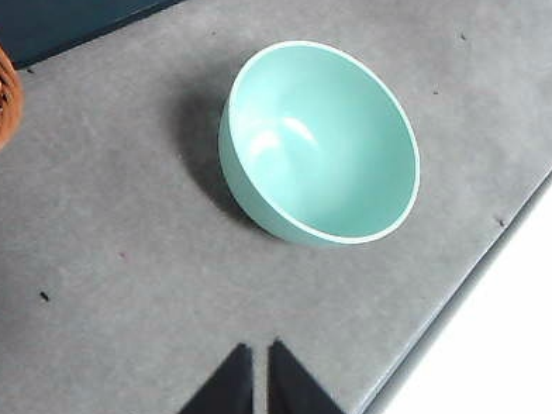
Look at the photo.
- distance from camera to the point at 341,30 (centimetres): 46.3
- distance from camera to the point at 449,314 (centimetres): 41.8
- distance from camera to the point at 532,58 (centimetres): 56.3
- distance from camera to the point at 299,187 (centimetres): 39.0
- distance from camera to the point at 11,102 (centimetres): 26.1
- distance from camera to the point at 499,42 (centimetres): 54.9
